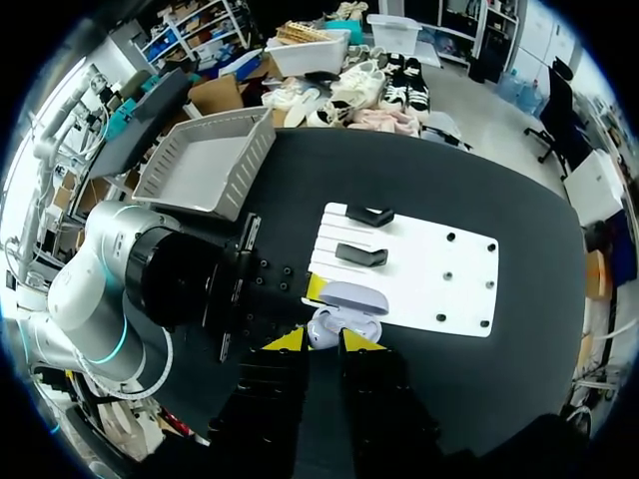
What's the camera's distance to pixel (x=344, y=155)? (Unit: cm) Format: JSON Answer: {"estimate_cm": 36.1}
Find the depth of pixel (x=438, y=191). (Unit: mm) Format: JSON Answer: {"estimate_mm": 312}
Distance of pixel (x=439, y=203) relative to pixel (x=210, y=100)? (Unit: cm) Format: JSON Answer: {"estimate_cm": 153.7}
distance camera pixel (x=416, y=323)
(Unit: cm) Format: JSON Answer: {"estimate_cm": 25.8}
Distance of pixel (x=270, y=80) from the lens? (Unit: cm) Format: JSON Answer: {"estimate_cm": 134.5}
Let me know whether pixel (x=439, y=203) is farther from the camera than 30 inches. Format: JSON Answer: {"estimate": false}
